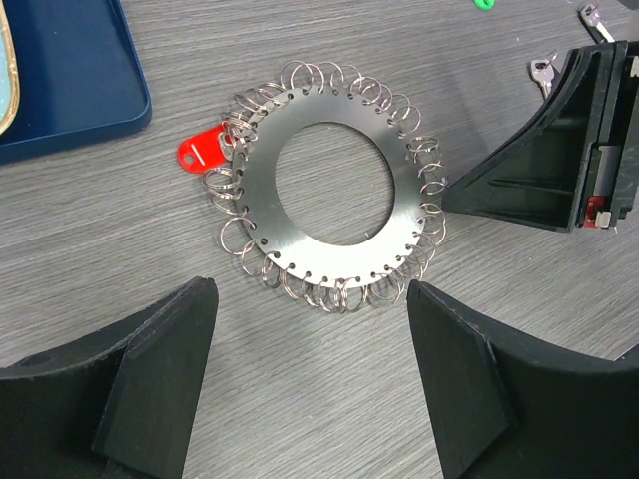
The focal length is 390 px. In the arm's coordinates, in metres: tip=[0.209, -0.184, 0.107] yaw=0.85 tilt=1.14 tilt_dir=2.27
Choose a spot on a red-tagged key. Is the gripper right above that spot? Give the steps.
Red-tagged key: pixel (201, 154)
Where the gripper would land: (263, 306)
Offset right in the image ≈ -0.042 m
Offset up in the image ≈ 0.089 m
Image right, in the arm's axes = (cos(yaw), sin(yaw)) = (cos(0.85), sin(0.85)) = (0.660, 0.751)
Image up, in the arm's axes = (-sin(yaw), cos(yaw)) = (-0.751, 0.660)
Move = offset right * image right + offset up * image up = -0.042 * (0.660, 0.751) + 0.089 * (-0.751, 0.660) = (-0.095, 0.027) m
Goal = tip + move = (0.209, -0.184) + (-0.095, 0.027) = (0.114, -0.157) m
Length of the move = sqrt((-0.095)^2 + 0.027^2) = 0.099 m
Lined up (within 0.02 m)? 0.099 >= 0.02, so no
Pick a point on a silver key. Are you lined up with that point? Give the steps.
Silver key: pixel (589, 19)
Where the gripper would land: (263, 306)
Offset right in the image ≈ 0.312 m
Offset up in the image ≈ 0.287 m
Image right, in the arm's axes = (cos(yaw), sin(yaw)) = (cos(0.85), sin(0.85)) = (0.660, 0.751)
Image up, in the arm's axes = (-sin(yaw), cos(yaw)) = (-0.751, 0.660)
Move = offset right * image right + offset up * image up = 0.312 * (0.660, 0.751) + 0.287 * (-0.751, 0.660) = (-0.010, 0.424) m
Goal = tip + move = (0.209, -0.184) + (-0.010, 0.424) = (0.199, 0.240) m
Length of the move = sqrt((-0.010)^2 + 0.424^2) = 0.424 m
Lined up (within 0.02 m)? 0.424 >= 0.02, so no
